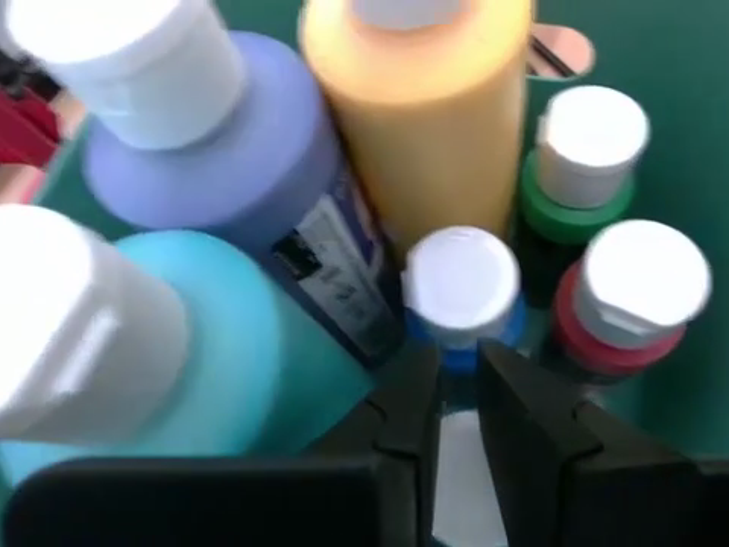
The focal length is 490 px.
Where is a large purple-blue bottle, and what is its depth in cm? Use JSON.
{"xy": [216, 160], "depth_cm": 8.9}
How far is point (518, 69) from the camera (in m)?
0.104
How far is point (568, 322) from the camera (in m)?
0.133
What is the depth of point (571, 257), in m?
0.161
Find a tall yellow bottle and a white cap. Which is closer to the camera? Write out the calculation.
Tall yellow bottle: at (415, 60), depth ≈ 9.3 cm
White cap: at (56, 327), depth ≈ 5.4 cm
Depths: 5.4 < 9.3
Closer to the camera: white cap
